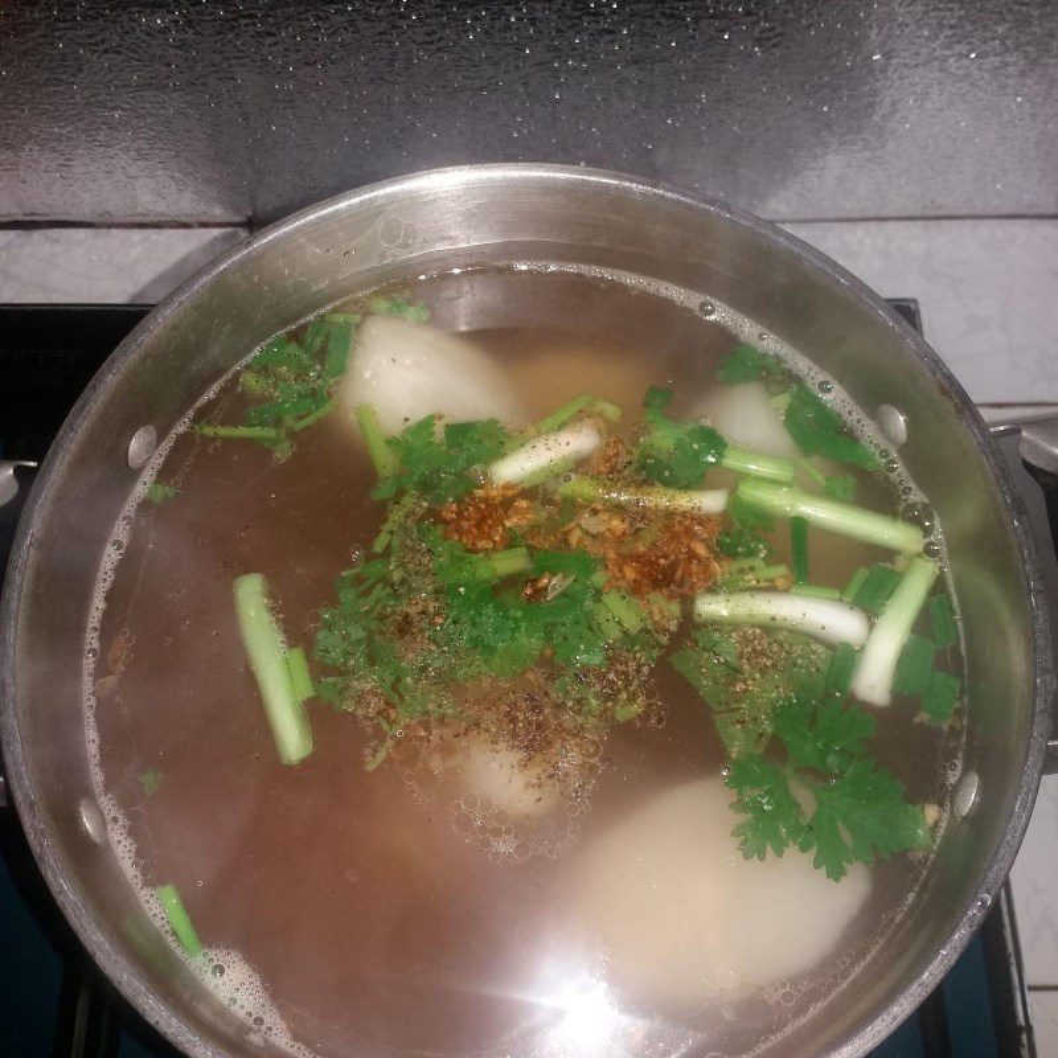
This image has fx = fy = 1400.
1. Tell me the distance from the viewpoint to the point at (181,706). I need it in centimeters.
31.2cm
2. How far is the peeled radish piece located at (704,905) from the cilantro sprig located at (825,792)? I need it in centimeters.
3.5cm
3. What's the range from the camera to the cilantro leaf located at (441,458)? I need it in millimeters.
326mm
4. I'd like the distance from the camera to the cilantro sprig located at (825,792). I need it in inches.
11.8in
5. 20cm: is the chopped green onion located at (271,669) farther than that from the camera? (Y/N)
Y
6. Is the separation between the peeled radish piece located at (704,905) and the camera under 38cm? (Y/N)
Y
